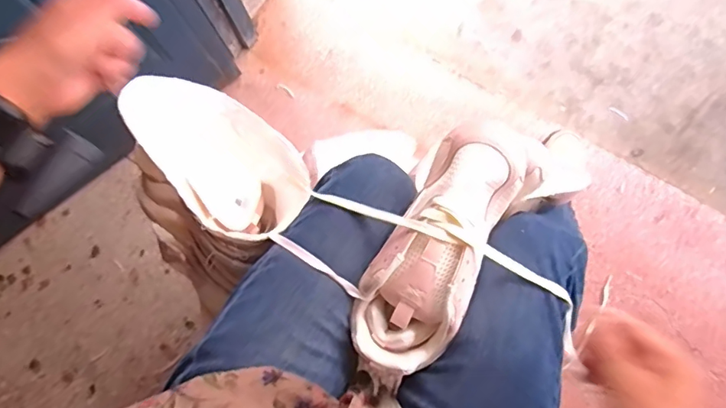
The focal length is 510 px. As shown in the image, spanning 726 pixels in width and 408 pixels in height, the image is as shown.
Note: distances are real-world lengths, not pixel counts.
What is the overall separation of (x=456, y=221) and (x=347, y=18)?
2.540 feet

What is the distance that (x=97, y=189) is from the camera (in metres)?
1.017

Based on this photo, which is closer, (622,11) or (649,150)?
(649,150)

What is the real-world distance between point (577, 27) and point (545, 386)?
2.834 feet

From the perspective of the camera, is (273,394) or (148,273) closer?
(273,394)

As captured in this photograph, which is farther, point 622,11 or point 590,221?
point 622,11

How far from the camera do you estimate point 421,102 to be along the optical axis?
1004 mm

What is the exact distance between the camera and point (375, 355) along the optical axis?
458 millimetres

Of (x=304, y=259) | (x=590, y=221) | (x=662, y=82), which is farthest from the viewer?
(x=662, y=82)

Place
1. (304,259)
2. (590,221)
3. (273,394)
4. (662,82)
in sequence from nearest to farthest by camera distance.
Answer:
(273,394) < (304,259) < (590,221) < (662,82)

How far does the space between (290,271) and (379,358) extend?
0.372ft

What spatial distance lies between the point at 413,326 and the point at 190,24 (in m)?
0.674

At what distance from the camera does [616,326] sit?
356 mm

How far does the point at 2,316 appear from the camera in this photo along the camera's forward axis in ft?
3.147

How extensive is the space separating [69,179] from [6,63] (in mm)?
86

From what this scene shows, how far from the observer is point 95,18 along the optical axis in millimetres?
383

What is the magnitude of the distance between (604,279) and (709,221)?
21.9 centimetres

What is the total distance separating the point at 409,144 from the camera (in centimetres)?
82.0

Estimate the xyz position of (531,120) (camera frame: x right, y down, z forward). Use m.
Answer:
(0.321, -0.160, 0.968)

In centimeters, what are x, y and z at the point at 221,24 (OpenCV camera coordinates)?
(-26.8, -34.0, 97.2)

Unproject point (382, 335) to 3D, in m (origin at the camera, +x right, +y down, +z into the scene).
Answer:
(0.018, 0.121, 0.467)

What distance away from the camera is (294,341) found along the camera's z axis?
1.485 ft

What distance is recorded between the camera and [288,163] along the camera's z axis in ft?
1.949
